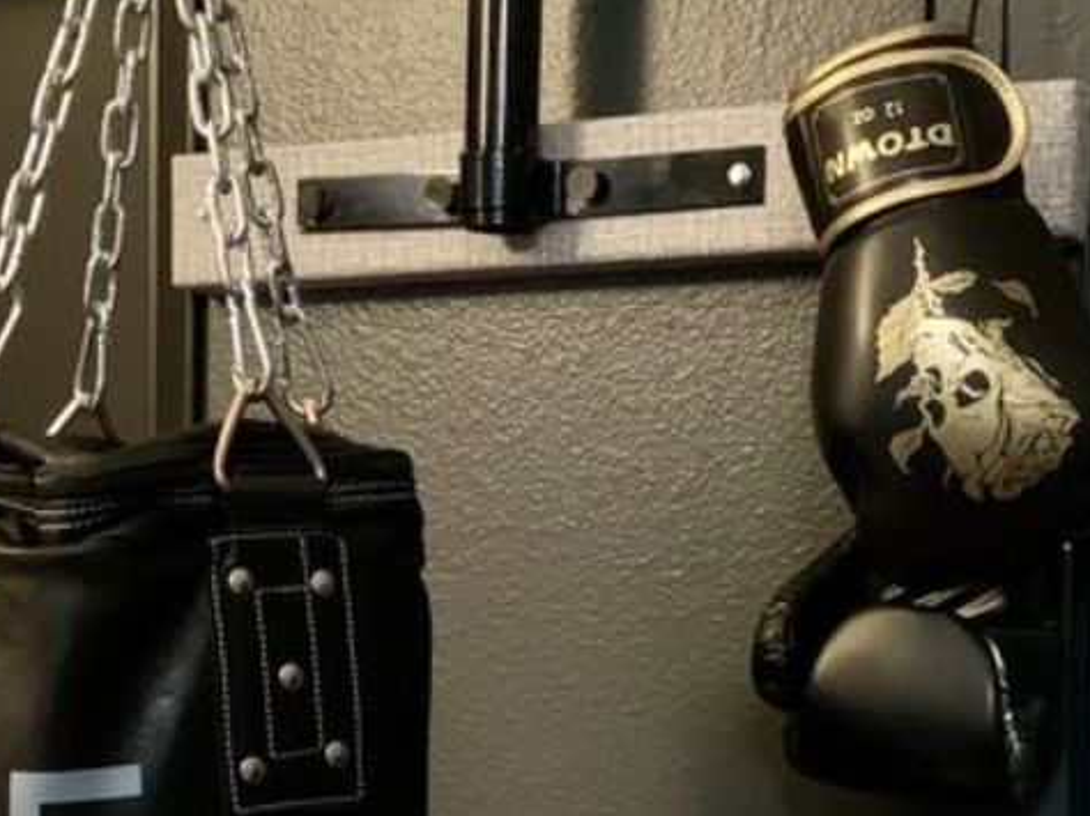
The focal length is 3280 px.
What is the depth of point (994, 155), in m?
1.812
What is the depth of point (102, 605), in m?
1.544
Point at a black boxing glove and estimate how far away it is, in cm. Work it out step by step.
Position in the image: (950, 322)
Endpoints: (879, 40), (1010, 575)
Apparent size = sqrt((1010 - 879)**2 + (575 - 40)**2) = 551 px
Physical size ~ 30.3 cm
Distance from the camera = focal length * physical size / apparent size = 3280 * 30.3 / 551 = 180.4 cm
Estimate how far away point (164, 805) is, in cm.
155.1
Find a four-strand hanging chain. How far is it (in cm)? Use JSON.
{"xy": [212, 31], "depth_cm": 167.2}
